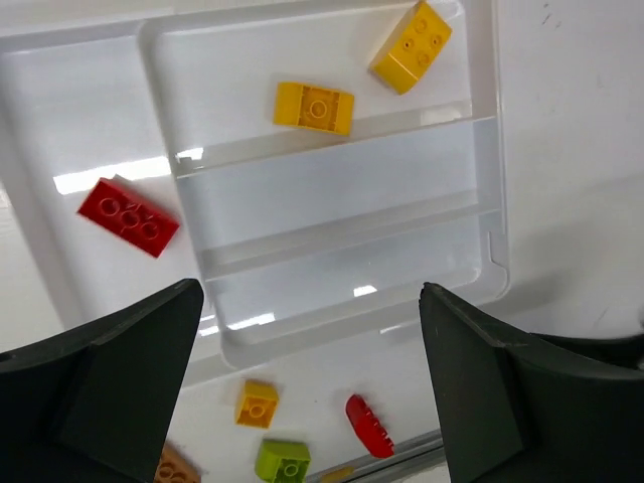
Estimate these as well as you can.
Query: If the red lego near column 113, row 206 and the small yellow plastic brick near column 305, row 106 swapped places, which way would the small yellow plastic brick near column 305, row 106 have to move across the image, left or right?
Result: left
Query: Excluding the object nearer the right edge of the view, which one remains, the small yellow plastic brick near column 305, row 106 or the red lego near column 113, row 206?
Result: the red lego
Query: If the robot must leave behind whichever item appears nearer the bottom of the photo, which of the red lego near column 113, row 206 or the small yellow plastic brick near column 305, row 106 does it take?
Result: the small yellow plastic brick
